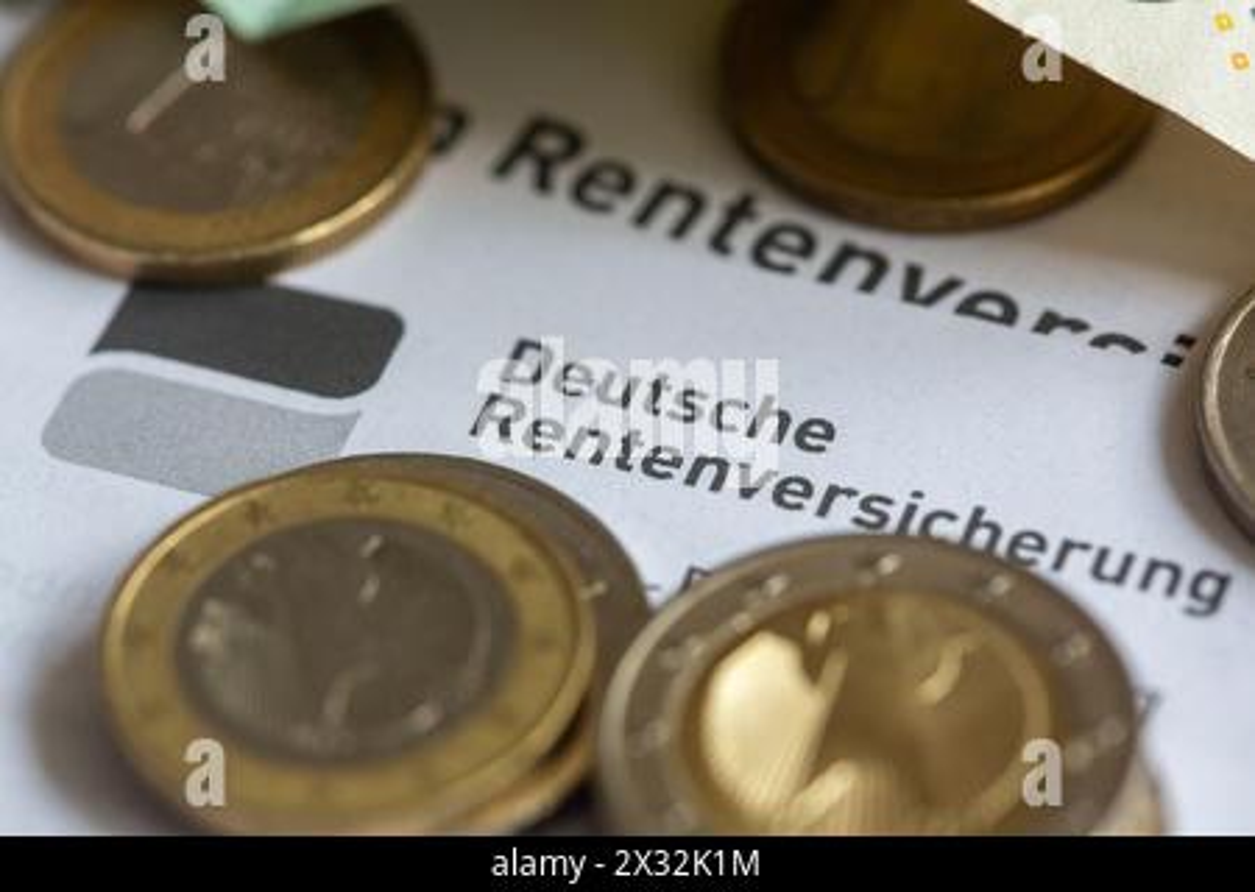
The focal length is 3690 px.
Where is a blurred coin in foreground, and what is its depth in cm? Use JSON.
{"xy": [868, 701], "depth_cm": 17.5}
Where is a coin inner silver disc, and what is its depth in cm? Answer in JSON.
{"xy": [347, 639], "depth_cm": 17.8}
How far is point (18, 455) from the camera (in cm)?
19.3
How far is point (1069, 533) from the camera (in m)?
0.187
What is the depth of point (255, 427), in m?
0.194
